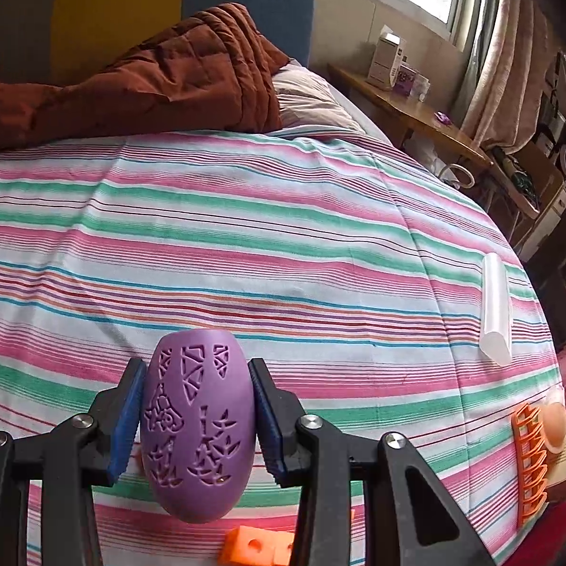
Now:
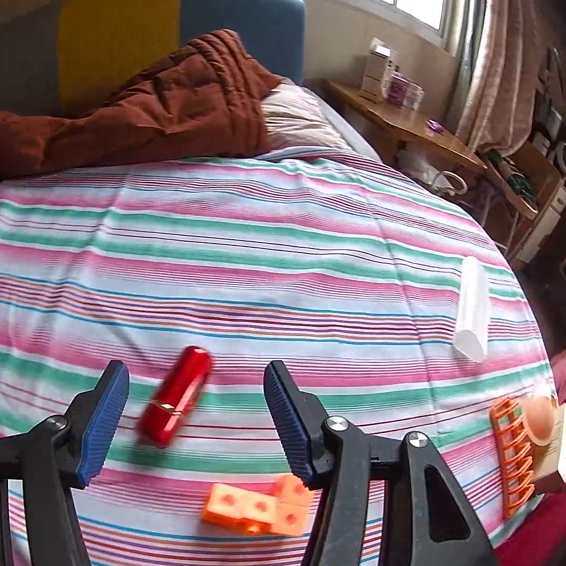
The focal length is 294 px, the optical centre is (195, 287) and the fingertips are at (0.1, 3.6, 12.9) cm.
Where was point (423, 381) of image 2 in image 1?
[455, 388]
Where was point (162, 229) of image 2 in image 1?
[163, 205]
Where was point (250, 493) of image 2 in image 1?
[279, 534]
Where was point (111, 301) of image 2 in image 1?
[102, 292]
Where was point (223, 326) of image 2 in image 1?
[241, 323]
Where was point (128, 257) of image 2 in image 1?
[123, 237]
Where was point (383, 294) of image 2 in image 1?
[413, 289]
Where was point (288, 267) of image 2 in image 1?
[312, 254]
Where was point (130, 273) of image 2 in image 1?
[125, 257]
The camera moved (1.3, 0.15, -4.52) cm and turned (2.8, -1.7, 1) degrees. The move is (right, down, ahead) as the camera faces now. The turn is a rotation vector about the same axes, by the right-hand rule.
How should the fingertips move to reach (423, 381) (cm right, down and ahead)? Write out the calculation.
In image 1: (455, 388)
Lens distortion: too large to triangulate
Estimated depth: about 18.8 cm
Right of the camera: about 19.8 cm
Down from the camera: about 8.2 cm
From the fingertips = (right, down, depth) - fingertips = (19.8, 8.2, 18.8) - (0.1, 3.6, 12.9) = (19.7, 4.6, 5.9) cm
Between the fingers? no
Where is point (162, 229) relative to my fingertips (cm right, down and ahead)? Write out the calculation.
In image 1: (163, 205)
Lens distortion: small
Corrected for the turn = (163, 205) rotated by (-2.8, 1.7, -1) degrees = (171, 221)
Disparity in x = 171 - 162 = 9 px, too small to triangulate
Estimated depth: about 28.8 cm
Right of the camera = (x - centre x) * depth / focal length = (162 - 195) * 28.8 / 294 = -3.2 cm
Down from the camera = (y - centre y) * depth / focal length = (229 - 287) * 28.8 / 294 = -5.7 cm
From the fingertips = (right, down, depth) - fingertips = (-3.2, -5.7, 28.8) - (0.1, 3.6, 12.9) = (-3.3, -9.3, 15.9) cm
Between the fingers? no
